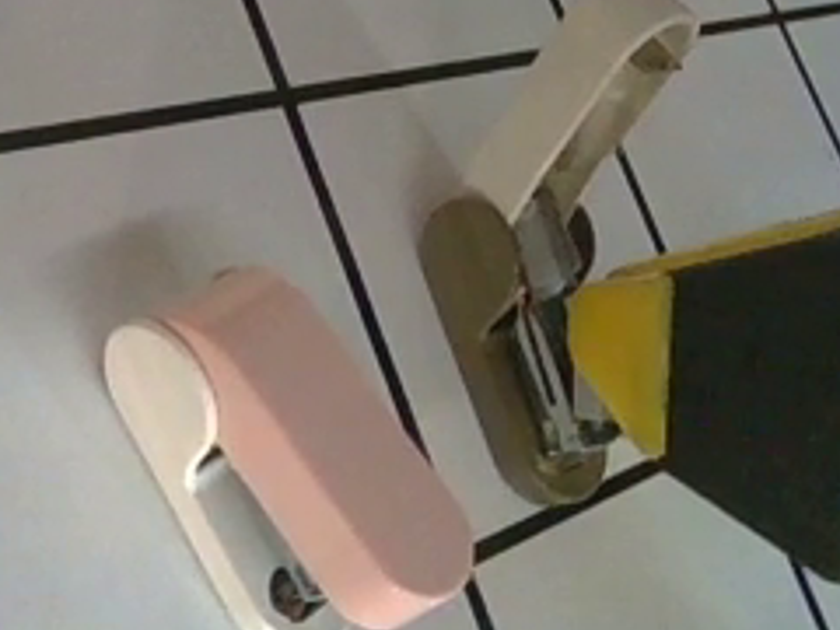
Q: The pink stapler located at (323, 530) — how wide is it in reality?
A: About 0.043 metres.
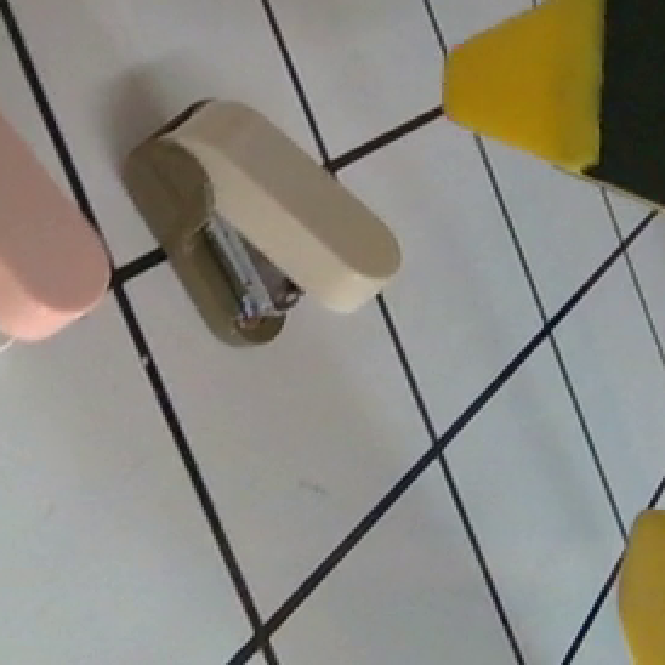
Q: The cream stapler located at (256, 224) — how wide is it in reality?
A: About 0.047 metres.
